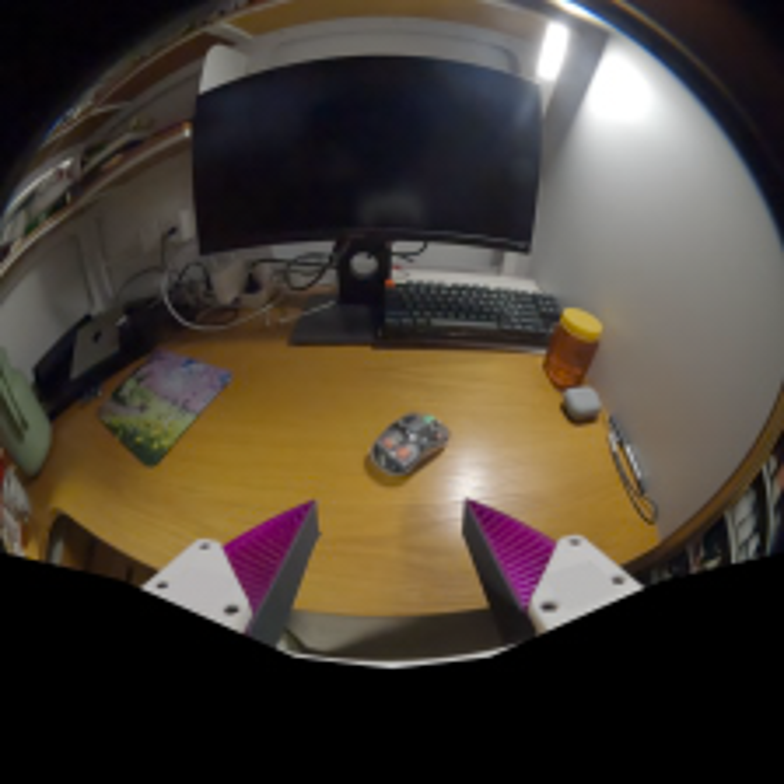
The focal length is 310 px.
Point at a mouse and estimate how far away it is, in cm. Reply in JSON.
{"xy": [411, 442], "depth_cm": 34.7}
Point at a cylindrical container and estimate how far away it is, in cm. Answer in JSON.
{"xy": [572, 348], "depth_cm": 42.3}
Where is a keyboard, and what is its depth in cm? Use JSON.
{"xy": [414, 313], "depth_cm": 50.5}
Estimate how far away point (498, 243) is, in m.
0.42
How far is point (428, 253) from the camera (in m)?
0.71
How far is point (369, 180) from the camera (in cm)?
36.6
